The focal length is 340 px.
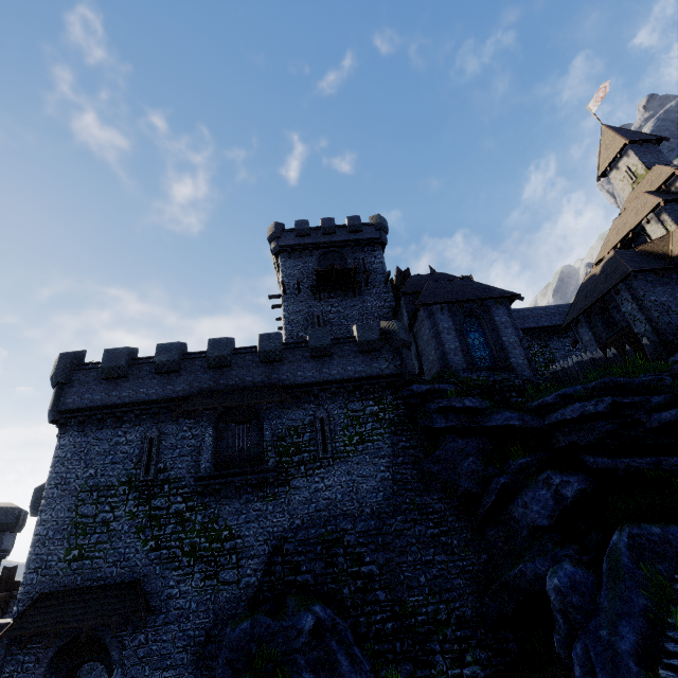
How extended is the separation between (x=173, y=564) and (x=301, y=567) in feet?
19.9

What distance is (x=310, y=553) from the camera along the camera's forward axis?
52.1 ft

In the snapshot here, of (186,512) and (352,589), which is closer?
(352,589)

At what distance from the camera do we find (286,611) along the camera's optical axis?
13.6 metres

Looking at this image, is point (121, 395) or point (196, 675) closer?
point (196, 675)

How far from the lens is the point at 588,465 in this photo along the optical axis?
1472 centimetres

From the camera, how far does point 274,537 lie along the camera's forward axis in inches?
650

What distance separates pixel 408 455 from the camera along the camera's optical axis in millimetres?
18297

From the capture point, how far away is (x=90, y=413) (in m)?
18.8

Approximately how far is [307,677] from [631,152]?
4587 centimetres

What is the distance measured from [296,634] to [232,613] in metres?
4.06

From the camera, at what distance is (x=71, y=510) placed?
16.9m

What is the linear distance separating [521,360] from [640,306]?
24.5 feet

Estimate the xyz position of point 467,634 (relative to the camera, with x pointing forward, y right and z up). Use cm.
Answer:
(1408, 535, -1225)

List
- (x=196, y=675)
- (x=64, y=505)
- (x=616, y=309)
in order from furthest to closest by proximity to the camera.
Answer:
(x=616, y=309), (x=64, y=505), (x=196, y=675)

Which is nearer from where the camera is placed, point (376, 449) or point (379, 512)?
point (379, 512)

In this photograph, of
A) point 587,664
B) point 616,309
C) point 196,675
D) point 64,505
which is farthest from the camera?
point 616,309

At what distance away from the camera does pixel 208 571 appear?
51.9 feet

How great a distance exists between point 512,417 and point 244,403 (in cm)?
1390

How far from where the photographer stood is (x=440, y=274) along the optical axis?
29.5 m

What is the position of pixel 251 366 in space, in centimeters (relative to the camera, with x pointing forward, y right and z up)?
(2023, -522, -161)

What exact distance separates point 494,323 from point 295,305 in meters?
15.8

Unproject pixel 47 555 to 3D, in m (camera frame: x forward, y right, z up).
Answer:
(16.00, -13.77, -10.23)
